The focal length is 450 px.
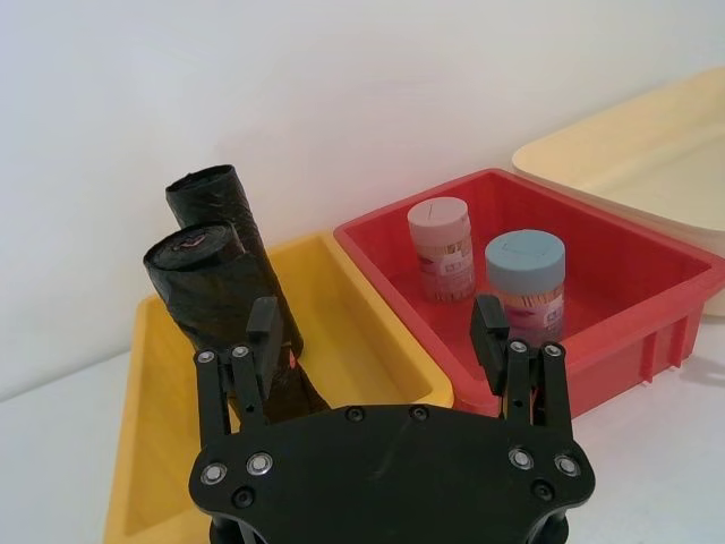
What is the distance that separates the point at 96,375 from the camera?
41.3 cm

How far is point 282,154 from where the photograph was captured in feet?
1.385

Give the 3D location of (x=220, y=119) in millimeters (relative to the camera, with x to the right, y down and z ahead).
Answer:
(-123, -133, 389)

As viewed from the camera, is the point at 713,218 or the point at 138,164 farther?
the point at 713,218

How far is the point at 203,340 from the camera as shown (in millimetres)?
239

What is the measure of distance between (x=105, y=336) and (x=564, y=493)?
0.423 m

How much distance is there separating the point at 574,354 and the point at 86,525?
32.7cm

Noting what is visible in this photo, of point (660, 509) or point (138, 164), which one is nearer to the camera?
point (660, 509)

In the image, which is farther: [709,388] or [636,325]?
[709,388]

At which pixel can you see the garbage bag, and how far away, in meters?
(210, 289), 0.221 meters

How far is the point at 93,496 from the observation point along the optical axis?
310 millimetres

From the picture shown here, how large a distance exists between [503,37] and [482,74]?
0.132 feet

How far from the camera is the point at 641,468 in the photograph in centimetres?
26.0

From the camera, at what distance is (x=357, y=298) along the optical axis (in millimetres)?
356

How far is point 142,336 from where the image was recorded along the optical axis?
361mm

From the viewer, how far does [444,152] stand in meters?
0.491

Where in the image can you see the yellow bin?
(153, 455)

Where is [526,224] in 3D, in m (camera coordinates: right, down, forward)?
(0.155, -0.044, 0.417)

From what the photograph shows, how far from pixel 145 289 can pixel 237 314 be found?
0.220m
